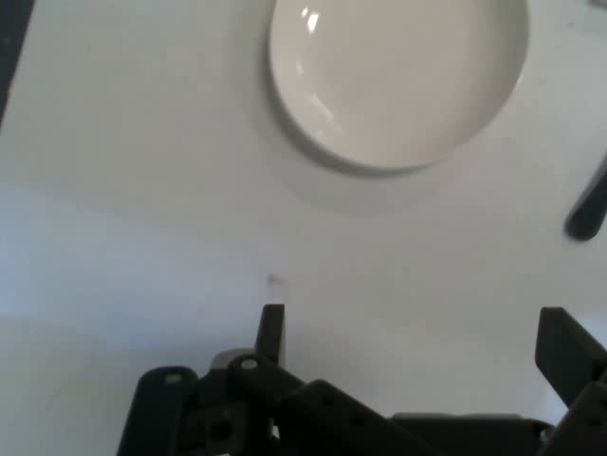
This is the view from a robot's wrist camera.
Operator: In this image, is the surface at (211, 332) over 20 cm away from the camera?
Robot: Yes.
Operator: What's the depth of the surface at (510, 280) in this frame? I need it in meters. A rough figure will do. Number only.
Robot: 0.42
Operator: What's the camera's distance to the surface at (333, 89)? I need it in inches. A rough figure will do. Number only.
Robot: 17
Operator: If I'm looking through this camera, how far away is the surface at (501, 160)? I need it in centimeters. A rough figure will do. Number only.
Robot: 42
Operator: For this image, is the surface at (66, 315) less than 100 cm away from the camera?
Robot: Yes.
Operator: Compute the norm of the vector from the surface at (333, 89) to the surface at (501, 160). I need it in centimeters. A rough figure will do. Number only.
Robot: 13
